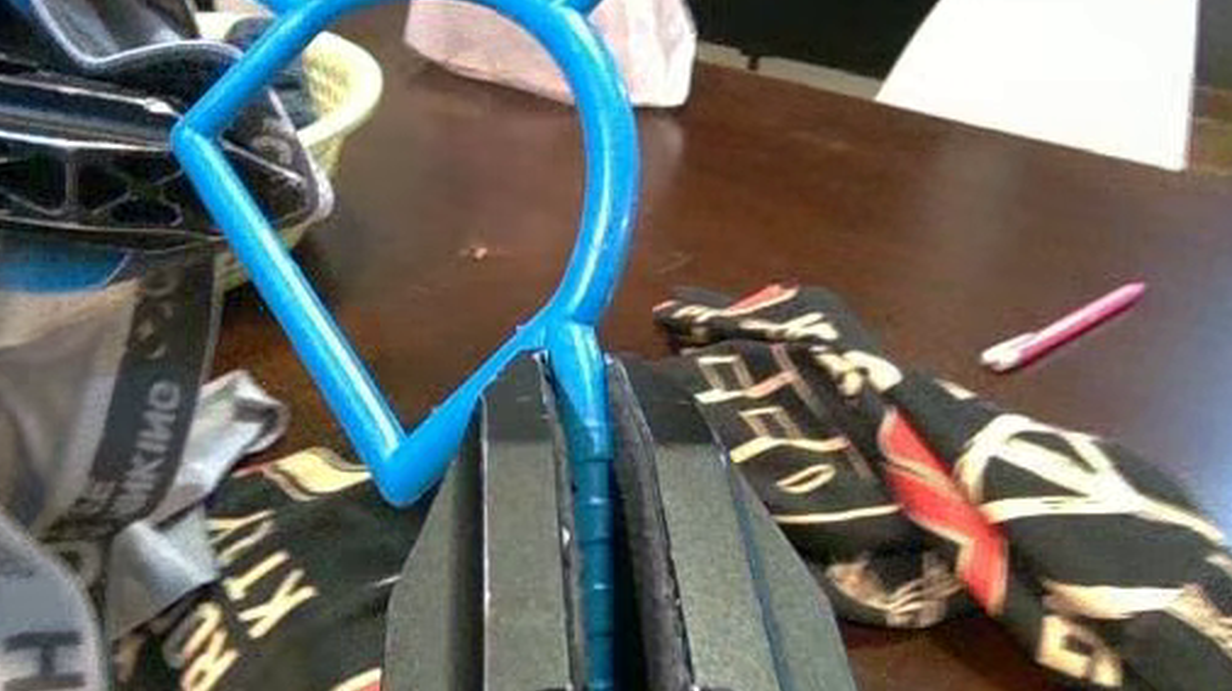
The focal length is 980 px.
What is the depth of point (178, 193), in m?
0.15
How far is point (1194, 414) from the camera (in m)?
0.42
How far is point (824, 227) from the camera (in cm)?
59.6
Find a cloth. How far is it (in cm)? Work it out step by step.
Pixel: (931, 504)
Edge pixels: (935, 622), (1038, 423)
Apparent size = sqrt((1038 - 935)^2 + (622 - 423)^2) = 224 px
True size ≈ 7.7 cm
Distance from the camera = focal length * true size / apparent size = 980 * 7.7 / 224 = 33.7 cm
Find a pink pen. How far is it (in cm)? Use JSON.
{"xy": [1028, 346], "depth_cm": 47.0}
